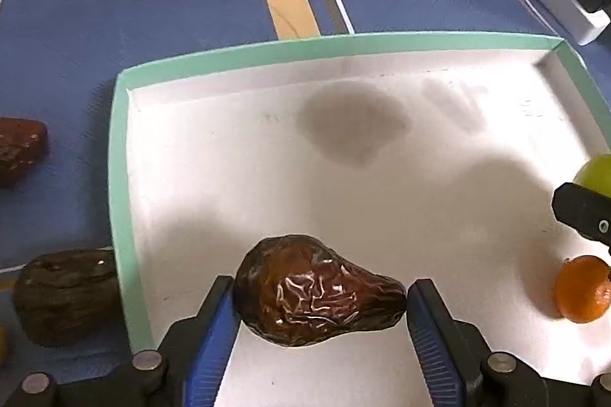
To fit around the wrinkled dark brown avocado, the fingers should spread 2.8 centimetres.
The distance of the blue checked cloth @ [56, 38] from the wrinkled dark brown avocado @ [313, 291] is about 21.8 centimetres.
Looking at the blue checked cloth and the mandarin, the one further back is the blue checked cloth.
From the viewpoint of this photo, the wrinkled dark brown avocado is 9.9 centimetres away.
